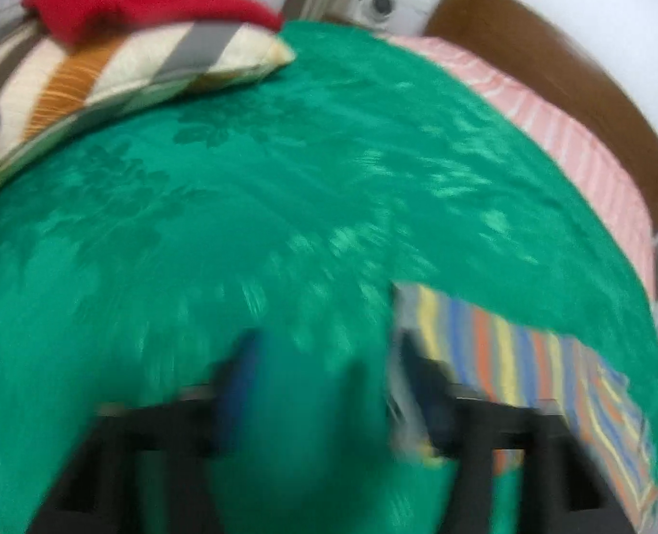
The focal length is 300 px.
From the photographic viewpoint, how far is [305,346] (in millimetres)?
140

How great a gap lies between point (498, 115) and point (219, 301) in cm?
87.3

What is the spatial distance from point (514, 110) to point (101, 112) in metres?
1.423

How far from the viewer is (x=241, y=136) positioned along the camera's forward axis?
209 millimetres

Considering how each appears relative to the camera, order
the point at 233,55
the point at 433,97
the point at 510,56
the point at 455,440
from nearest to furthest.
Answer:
the point at 455,440 < the point at 233,55 < the point at 433,97 < the point at 510,56

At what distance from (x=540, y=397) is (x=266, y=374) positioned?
20.5cm

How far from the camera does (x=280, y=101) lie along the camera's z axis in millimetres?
257

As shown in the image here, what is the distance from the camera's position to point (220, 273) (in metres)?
0.144

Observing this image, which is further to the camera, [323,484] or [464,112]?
[464,112]

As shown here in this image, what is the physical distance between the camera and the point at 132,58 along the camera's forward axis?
5.61 inches

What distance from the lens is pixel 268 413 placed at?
11.6cm

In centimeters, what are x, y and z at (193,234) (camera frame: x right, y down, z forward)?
(-7.4, -1.7, 15.0)

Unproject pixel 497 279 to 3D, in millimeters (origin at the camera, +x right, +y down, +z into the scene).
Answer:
(145, 12, 225)

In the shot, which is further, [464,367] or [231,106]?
[231,106]

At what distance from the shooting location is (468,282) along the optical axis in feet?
0.677

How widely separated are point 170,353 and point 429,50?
1.484 meters

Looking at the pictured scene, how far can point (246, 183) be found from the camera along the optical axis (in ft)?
0.602

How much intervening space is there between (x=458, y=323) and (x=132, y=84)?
0.945ft

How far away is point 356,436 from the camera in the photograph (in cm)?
12.3

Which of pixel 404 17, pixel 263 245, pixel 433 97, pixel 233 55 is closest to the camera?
pixel 263 245

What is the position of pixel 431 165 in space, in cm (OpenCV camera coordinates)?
(10.9, -10.7, 28.7)

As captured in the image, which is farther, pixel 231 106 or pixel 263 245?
pixel 231 106

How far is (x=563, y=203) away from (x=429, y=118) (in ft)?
1.247
